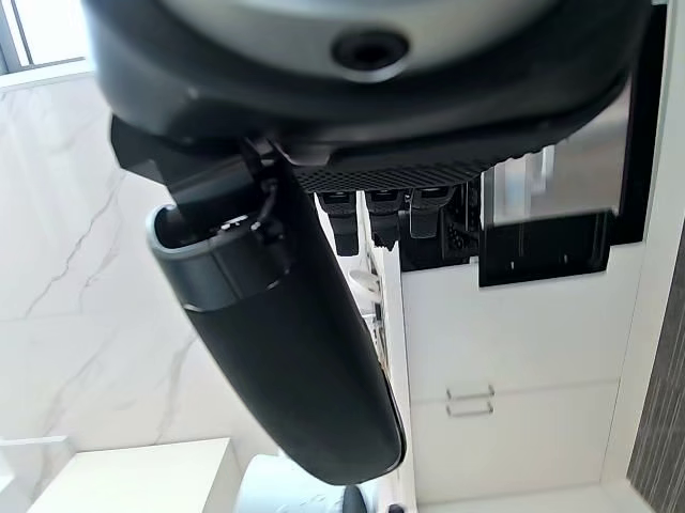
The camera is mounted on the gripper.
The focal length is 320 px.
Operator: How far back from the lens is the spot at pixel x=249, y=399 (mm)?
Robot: 77 mm
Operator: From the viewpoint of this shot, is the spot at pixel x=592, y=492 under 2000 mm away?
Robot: yes
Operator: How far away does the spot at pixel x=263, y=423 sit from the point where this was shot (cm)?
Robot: 8.3 cm
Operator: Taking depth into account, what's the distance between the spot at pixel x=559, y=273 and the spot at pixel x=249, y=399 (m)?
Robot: 0.688 m
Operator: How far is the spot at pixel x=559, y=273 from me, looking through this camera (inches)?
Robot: 24.0 in
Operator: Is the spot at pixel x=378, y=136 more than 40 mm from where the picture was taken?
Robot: yes
